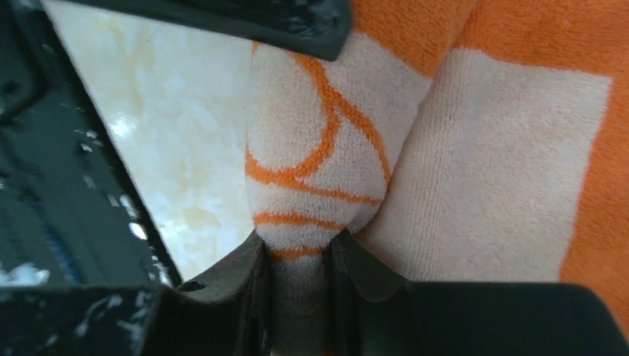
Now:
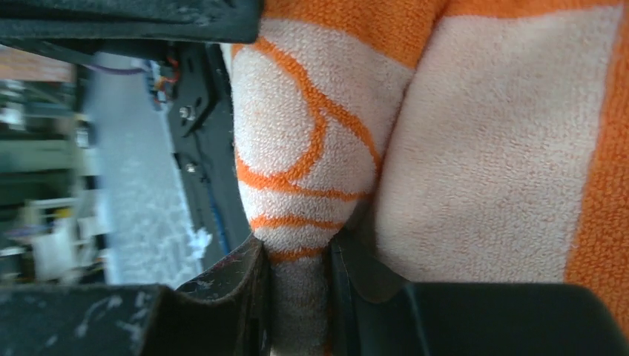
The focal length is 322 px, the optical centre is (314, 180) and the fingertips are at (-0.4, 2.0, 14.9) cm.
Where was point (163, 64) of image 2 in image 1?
out of view
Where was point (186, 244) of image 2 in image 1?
out of view
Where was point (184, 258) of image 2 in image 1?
out of view
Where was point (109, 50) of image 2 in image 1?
out of view
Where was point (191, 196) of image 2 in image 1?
[0, 223]
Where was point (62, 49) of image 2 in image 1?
out of view
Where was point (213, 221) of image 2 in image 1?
[52, 251]
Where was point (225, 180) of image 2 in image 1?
[70, 197]
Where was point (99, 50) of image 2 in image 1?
out of view
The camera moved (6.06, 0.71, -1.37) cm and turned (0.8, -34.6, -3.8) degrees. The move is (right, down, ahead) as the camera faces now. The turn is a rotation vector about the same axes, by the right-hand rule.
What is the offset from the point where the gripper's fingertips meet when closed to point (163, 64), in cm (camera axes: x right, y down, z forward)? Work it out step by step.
In image 1: out of view, so can't triangulate
Depth ≈ 29.6 cm
Right of the camera ≈ -14.1 cm
Down from the camera ≈ -10.8 cm
Offset = (right, down, depth) - fingertips = (-14.1, -10.8, 29.6) - (-0.4, 2.0, 14.9) = (-13.7, -12.8, 14.7) cm
Between the fingers? no
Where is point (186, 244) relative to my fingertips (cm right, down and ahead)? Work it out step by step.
In image 1: out of view, so can't triangulate
Depth ≈ 32.4 cm
Right of the camera = (x - centre x) × depth / focal length = (186 - 314) × 32.4 / 322 = -12.9 cm
Down from the camera = (y - centre y) × depth / focal length = (244 - 180) × 32.4 / 322 = 6.4 cm
Offset = (right, down, depth) - fingertips = (-12.9, 6.4, 32.4) - (-0.4, 2.0, 14.9) = (-12.5, 4.4, 17.5) cm
Between the fingers? no
